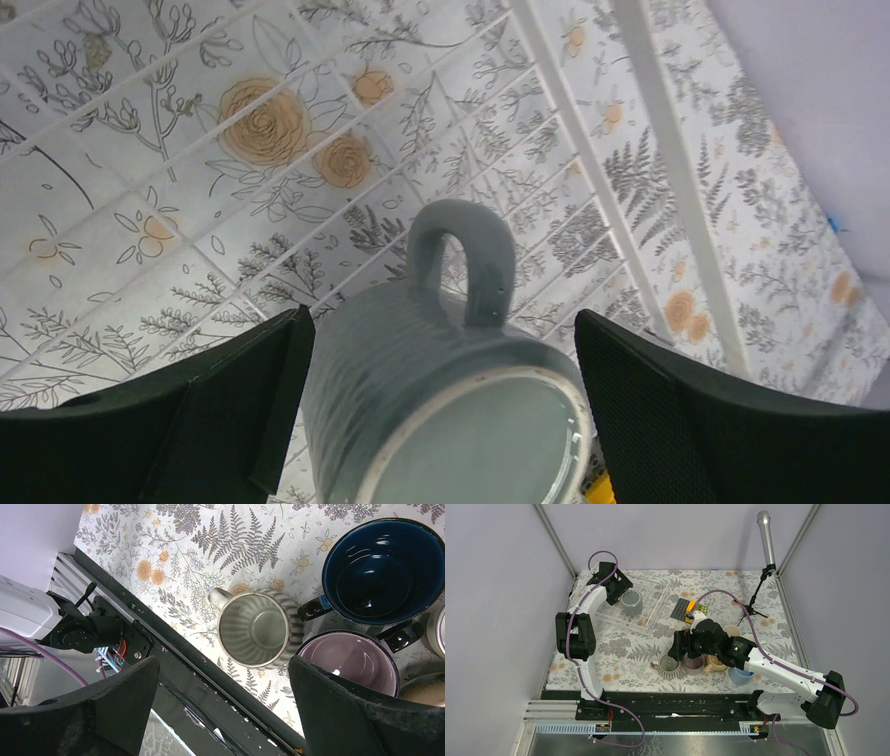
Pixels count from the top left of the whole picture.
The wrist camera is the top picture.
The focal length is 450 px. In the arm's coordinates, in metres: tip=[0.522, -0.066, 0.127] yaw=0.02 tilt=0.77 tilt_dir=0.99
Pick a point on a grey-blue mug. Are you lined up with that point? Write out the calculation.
Grey-blue mug: pixel (441, 399)
Where the gripper would land if lowered vertically: (345, 245)
Offset right in the image ≈ -0.011 m (as if seen from straight overhead; perspective puts the point's pixel right of the landing spot)
Offset up in the image ≈ -0.017 m
Image right, in the arm's axes = (cos(yaw), sin(yaw)) = (cos(0.02), sin(0.02)) = (1.000, 0.020)
Image up, in the arm's axes = (-sin(yaw), cos(yaw)) = (-0.020, 1.000)
Move = offset right × image right + offset up × image up = -0.011 × (1.000, 0.020) + (-0.017) × (-0.020, 1.000) = (-0.011, -0.017) m
Goal = tip + move = (0.522, -0.066) + (-0.011, -0.017) = (0.511, -0.083) m
Length of the move = √((-0.011)² + (-0.017)²) = 0.02025 m
Lined up (within 0.02 m)? 0.02025 ≥ 0.02, so no
